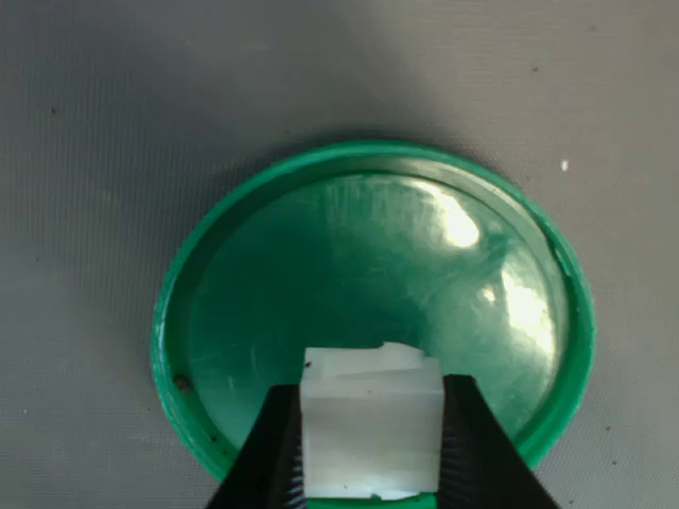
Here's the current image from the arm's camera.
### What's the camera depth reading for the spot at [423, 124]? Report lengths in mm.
118 millimeters

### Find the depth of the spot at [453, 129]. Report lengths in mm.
118 millimeters

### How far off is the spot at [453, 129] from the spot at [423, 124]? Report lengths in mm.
15 millimeters

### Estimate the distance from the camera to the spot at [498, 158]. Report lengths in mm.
118 millimeters

